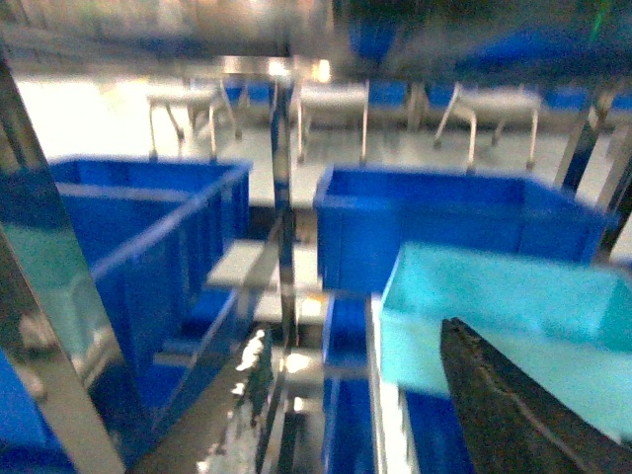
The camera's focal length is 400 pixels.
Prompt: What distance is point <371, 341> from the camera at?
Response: around 59.7 centimeters

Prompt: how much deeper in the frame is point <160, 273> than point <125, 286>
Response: around 8.7 centimeters

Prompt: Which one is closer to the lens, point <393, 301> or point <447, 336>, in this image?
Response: point <447, 336>

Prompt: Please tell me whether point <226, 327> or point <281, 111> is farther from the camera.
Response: point <281, 111>

